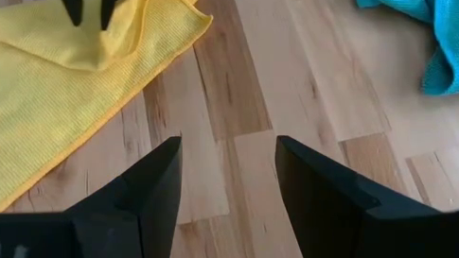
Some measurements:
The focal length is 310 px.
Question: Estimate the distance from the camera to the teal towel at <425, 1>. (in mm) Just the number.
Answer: 247

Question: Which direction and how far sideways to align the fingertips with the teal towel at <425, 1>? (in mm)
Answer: right: 170

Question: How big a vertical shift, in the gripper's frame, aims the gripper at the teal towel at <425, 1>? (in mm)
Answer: up: 41

